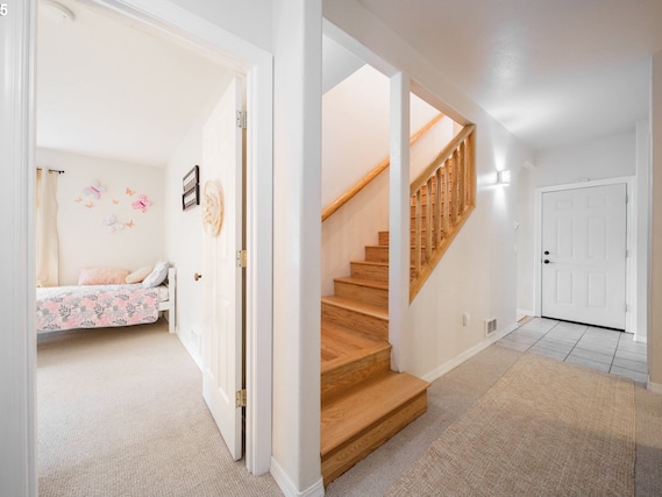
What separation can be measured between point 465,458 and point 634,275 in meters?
3.77

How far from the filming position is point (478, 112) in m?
2.83

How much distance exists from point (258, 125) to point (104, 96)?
82.1 inches

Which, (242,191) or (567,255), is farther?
(567,255)

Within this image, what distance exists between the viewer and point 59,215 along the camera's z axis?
387 centimetres

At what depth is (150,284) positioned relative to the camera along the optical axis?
3.48m

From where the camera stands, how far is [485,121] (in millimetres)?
2952

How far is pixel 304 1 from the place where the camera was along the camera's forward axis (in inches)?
43.8

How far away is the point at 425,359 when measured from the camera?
7.26 feet

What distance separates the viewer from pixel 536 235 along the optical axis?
4.26 meters

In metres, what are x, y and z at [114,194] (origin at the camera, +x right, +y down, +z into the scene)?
(-3.34, -0.83, 4.15)

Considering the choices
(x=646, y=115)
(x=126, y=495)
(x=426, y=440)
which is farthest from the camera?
(x=646, y=115)

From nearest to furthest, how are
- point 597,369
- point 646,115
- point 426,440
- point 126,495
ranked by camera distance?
point 126,495 → point 426,440 → point 597,369 → point 646,115

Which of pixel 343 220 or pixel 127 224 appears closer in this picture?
pixel 343 220

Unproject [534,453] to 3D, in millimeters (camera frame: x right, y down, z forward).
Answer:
(1097, 1104, 1493)

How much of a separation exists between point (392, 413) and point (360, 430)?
0.28 metres

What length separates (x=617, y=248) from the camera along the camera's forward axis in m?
3.62

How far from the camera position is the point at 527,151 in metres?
3.95

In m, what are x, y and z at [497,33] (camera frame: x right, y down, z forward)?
(1.12, -1.45, 1.86)

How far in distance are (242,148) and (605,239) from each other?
4730 mm

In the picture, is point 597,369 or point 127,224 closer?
point 597,369

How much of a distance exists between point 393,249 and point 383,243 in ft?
4.06

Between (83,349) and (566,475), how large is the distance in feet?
13.6
